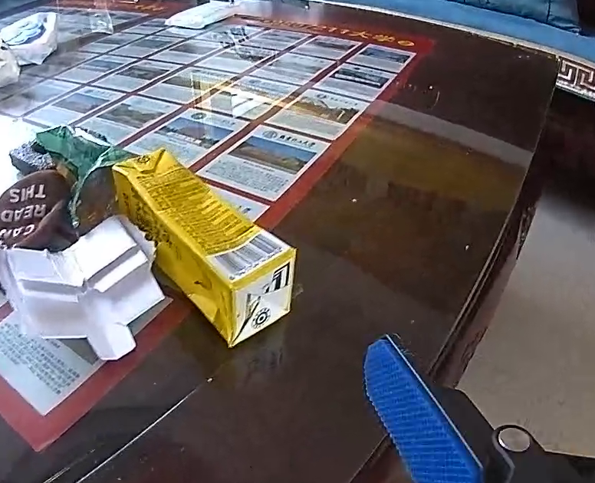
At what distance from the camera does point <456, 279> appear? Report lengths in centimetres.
28.2 cm
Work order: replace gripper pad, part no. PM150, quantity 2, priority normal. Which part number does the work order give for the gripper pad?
The work order gives part number PM150.
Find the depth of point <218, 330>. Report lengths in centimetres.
23.6 cm
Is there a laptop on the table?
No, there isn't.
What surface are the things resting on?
They are on a dark, glossy table with a red-bordered printed sheet on it.
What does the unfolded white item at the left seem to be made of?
Paper or thin card
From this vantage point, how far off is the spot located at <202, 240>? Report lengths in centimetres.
22.1 cm
